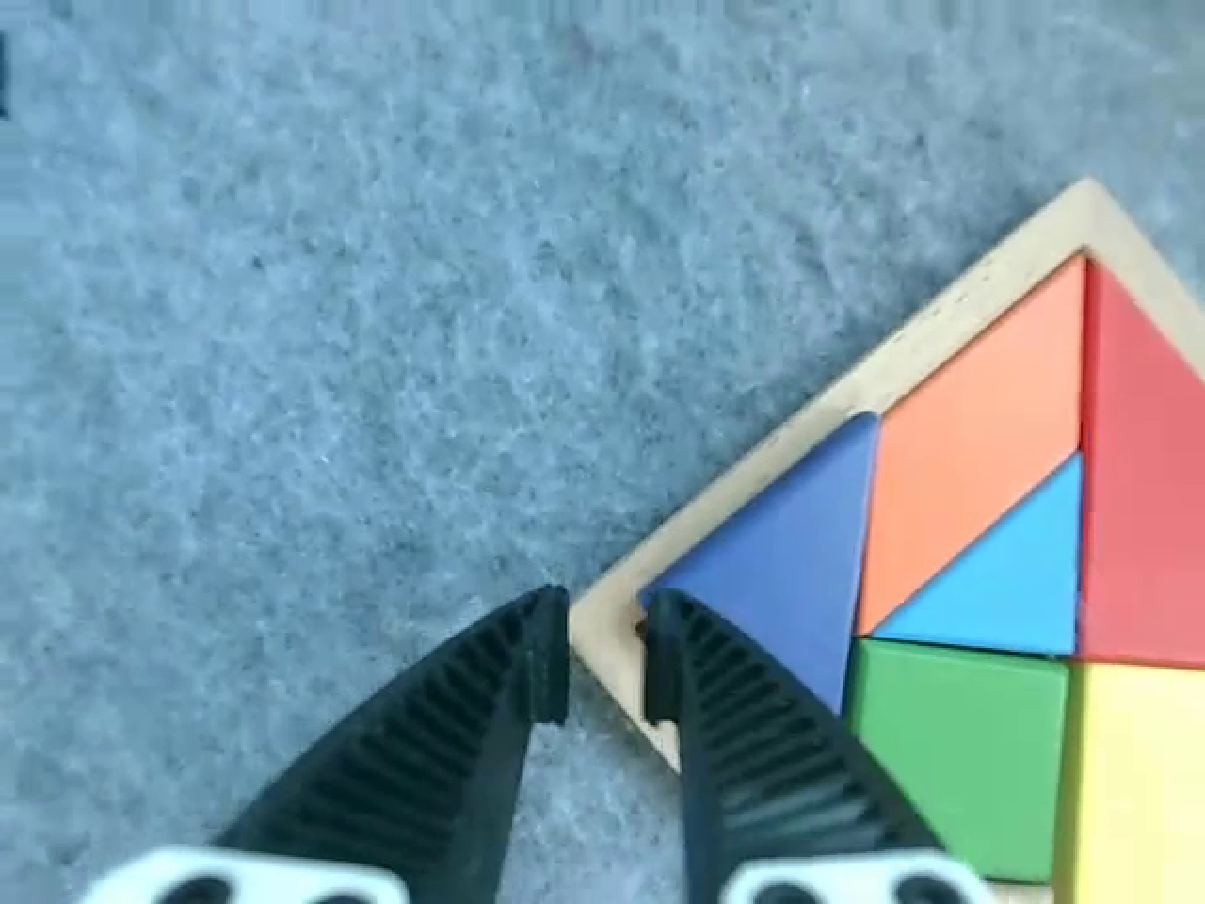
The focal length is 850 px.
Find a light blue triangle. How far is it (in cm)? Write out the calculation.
Pixel: (998, 575)
Edge pixels: (975, 542), (1071, 651)
Size in pixels = √((1071 - 975)² + (651 - 542)²) = 145 px
Real size ≈ 2.2 cm
Distance = focal length × real size / size in pixels = 850 × 2.2 / 145 = 12.9 cm
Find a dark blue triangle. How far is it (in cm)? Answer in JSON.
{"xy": [784, 564], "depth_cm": 13.1}
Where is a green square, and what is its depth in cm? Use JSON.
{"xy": [951, 726], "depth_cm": 13.1}
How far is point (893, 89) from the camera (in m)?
0.154
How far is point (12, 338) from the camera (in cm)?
14.0
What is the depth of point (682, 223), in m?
0.150
